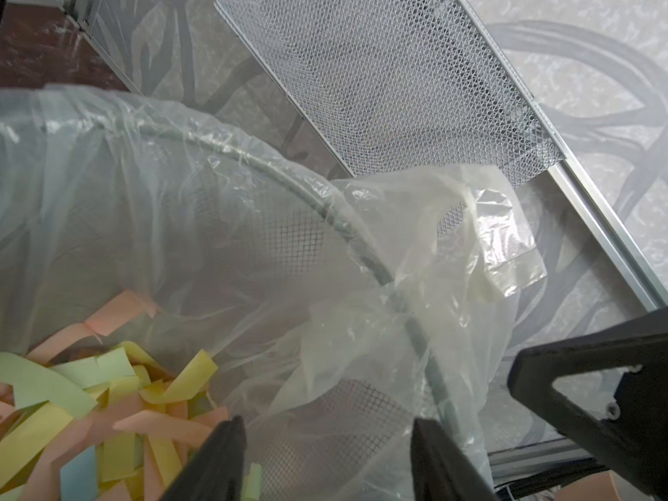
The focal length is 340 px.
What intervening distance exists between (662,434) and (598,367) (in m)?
0.041

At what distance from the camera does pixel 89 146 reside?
130mm

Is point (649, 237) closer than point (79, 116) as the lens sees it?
No

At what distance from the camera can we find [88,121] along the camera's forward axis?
4.86 inches

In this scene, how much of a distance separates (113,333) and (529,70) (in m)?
0.482

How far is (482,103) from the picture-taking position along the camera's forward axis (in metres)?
0.399

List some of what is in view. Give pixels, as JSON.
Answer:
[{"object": "lined bin", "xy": [349, 234]}]

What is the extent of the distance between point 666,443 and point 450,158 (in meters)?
0.355

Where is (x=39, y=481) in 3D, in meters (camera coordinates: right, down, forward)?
(-0.174, 0.127, 0.203)

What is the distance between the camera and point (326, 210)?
0.610ft

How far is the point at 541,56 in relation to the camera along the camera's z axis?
38.6cm

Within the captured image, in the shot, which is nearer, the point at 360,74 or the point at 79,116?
the point at 79,116

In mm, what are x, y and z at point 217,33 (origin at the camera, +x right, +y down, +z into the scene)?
(-172, -297, 494)

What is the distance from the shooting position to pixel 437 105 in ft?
1.390

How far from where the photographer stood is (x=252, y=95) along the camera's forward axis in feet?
1.703

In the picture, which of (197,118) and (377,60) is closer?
(197,118)

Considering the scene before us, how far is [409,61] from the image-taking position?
1.362 ft

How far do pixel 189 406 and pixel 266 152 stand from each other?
214mm
